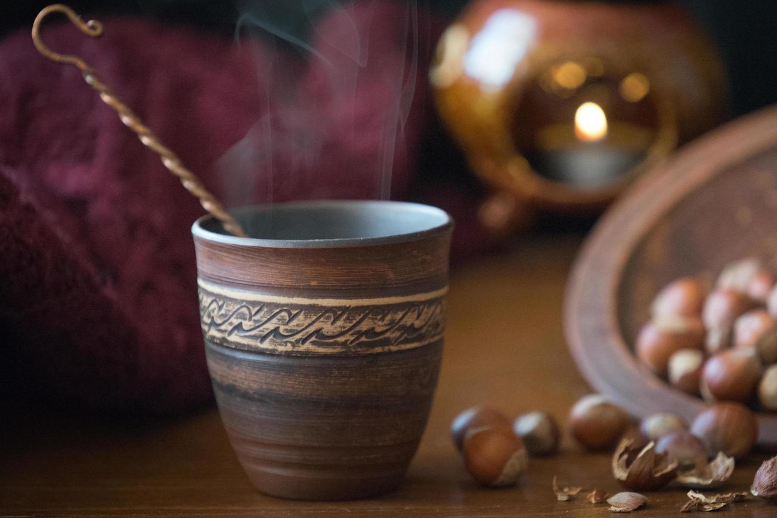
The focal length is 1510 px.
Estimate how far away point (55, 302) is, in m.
0.472
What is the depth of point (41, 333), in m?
0.477
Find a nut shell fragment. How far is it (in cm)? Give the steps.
Location: (643, 467)
Edges: (612, 458), (675, 475)
Size in the image = √((675 − 612)² + (475 − 458)²) = 65 px
Physical size ≈ 1.9 cm
Distance from the camera = focal length × physical size / size in the image = 1510 × 1.9 / 65 = 44.1 cm
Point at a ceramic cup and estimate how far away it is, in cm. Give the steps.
Location: (324, 340)
Edges: (318, 498), (331, 201)
Size in the image = √((331 − 318)² + (498 − 201)²) = 297 px
Physical size ≈ 8.4 cm
Distance from the camera = focal length × physical size / size in the image = 1510 × 8.4 / 297 = 42.7 cm
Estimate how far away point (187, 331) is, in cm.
50.7
